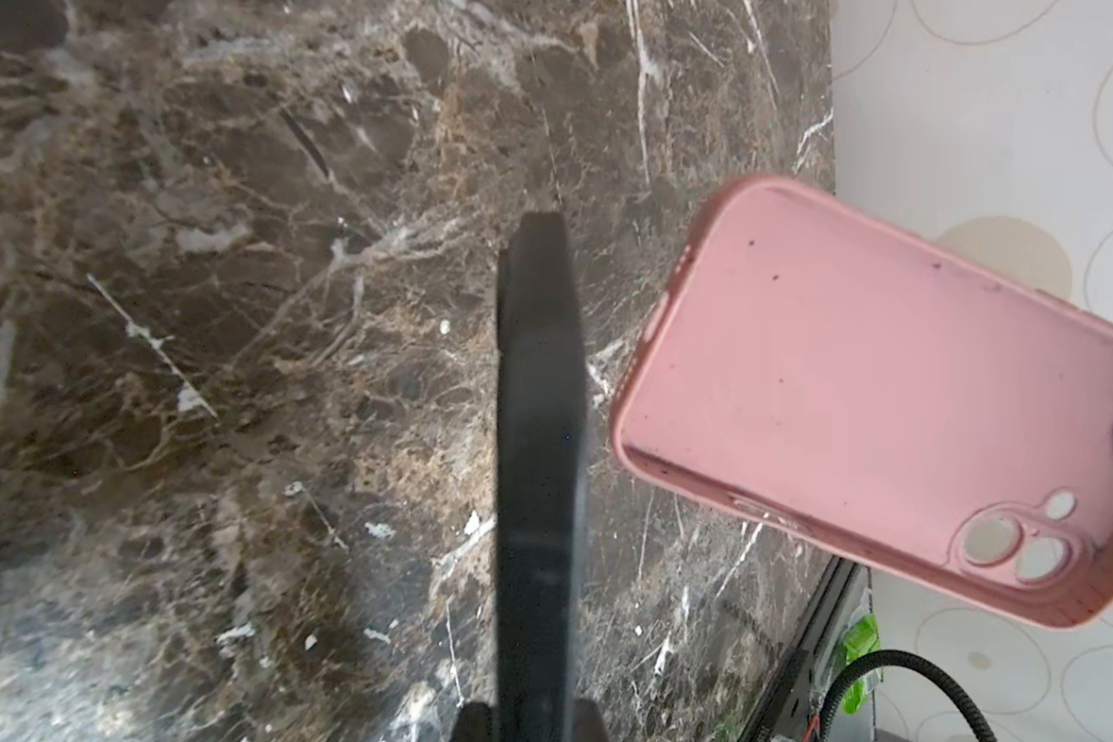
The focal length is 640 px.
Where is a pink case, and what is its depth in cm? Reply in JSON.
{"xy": [861, 394], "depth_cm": 15.9}
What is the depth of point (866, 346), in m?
0.15
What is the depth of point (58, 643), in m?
0.12
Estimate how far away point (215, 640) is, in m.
0.14
